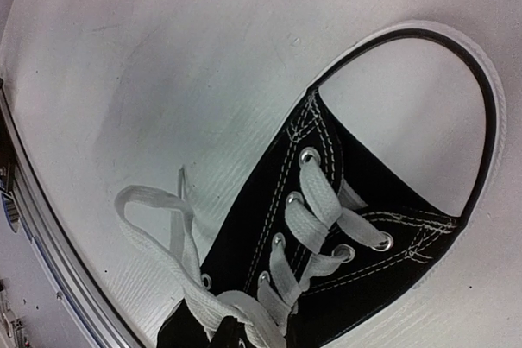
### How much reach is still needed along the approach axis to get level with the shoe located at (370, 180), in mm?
23

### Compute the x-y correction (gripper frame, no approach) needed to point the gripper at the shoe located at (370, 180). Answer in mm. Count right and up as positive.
(33, 44)

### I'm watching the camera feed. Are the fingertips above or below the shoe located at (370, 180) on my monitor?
below

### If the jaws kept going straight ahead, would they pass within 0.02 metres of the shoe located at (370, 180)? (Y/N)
N

